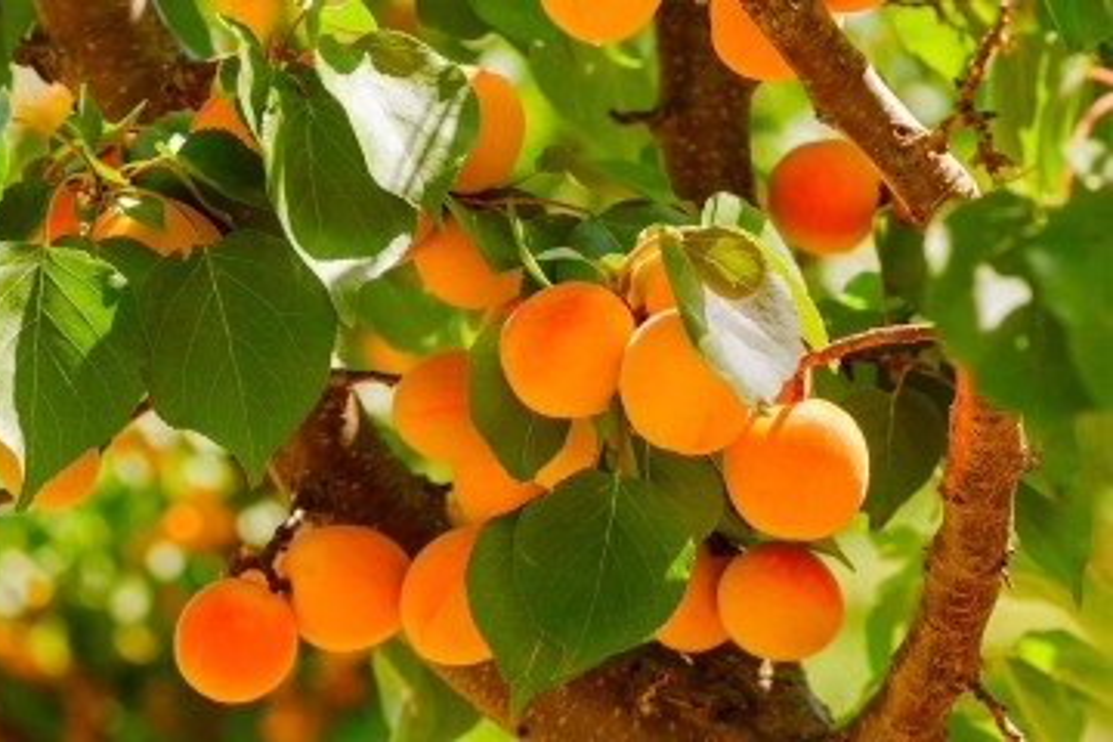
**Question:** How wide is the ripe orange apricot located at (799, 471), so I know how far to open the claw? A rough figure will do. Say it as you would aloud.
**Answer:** five centimetres

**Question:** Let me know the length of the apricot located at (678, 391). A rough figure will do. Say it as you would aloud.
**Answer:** four centimetres

